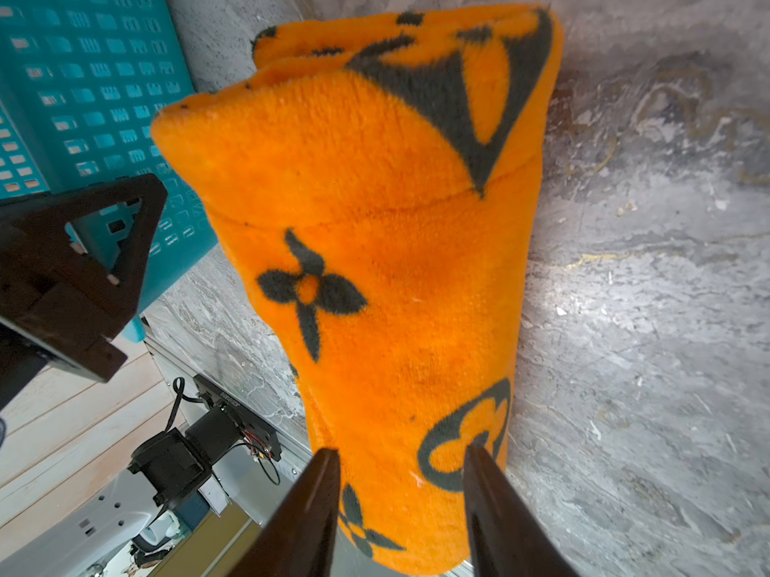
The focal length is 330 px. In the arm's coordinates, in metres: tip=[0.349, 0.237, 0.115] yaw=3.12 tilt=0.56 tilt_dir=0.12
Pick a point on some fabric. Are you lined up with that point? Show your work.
Fabric: at (385, 239)
Where the gripper would land: (466, 375)
Gap right in the image ≈ -0.024 m
Gap up in the image ≈ 0.051 m
Image right, in the arm's axes = (cos(yaw), sin(yaw)) = (cos(3.12), sin(3.12)) = (-1.000, 0.022)
Image up, in the arm's axes = (-sin(yaw), cos(yaw)) = (-0.022, -1.000)
Move = gap right · image right + gap up · image up = -0.024 · (-1.000, 0.022) + 0.051 · (-0.022, -1.000) = (0.023, -0.052) m
Goal = tip + move = (0.349, 0.237) + (0.023, -0.052) = (0.372, 0.185) m
Distance to move = √(0.023² + (-0.052)²) = 0.057 m
Lined up (within 0.02 m)? 0.057 ≥ 0.02, so no
